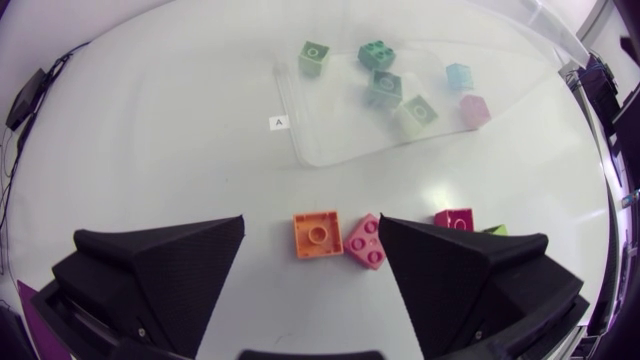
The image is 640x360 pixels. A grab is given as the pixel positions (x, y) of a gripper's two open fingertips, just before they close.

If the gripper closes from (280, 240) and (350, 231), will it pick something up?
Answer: Yes

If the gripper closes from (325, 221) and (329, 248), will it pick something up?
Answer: No

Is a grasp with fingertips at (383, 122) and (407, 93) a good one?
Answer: Yes

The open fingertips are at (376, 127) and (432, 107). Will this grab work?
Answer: Yes

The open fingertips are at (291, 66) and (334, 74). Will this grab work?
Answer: Yes

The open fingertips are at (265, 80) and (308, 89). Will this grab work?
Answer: No

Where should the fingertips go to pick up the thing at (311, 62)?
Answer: [[291, 61], [336, 71]]

